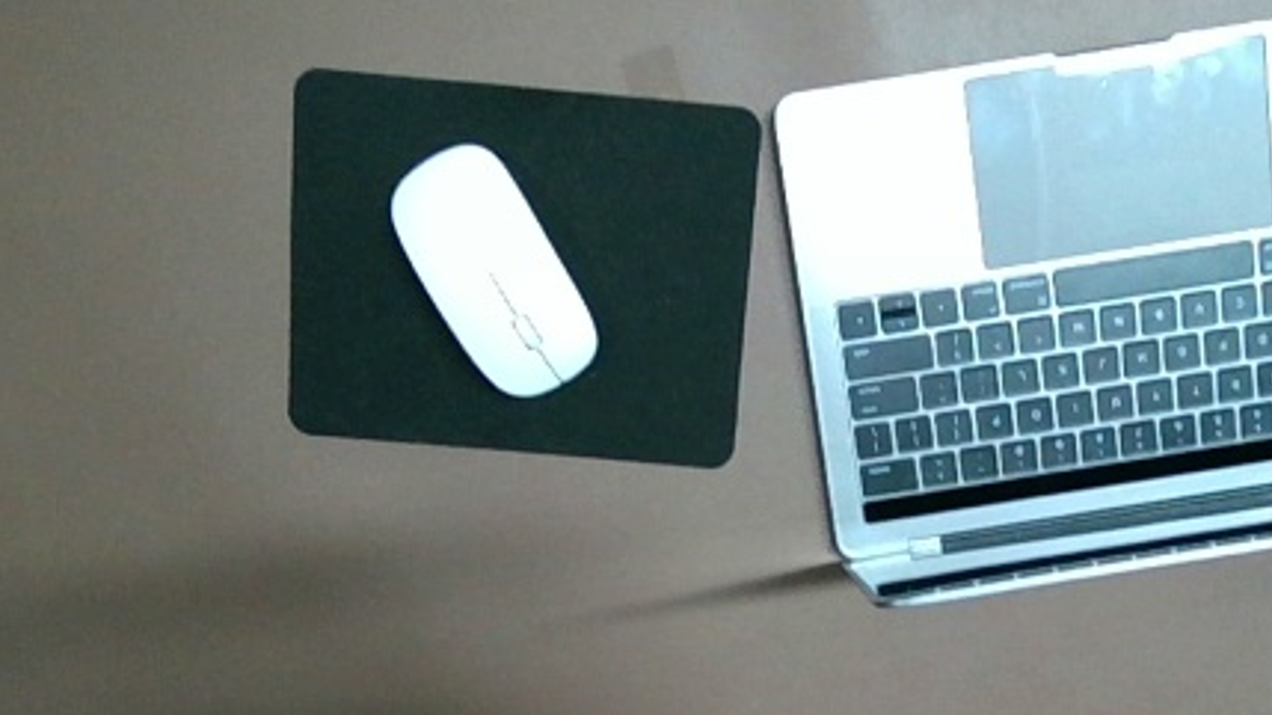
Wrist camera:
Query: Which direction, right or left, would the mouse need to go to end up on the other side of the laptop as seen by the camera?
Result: right
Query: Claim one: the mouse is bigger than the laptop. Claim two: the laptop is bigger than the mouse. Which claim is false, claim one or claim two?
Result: claim one
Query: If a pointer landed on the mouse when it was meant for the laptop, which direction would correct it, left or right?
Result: right
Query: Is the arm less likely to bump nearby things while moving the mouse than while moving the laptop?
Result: yes
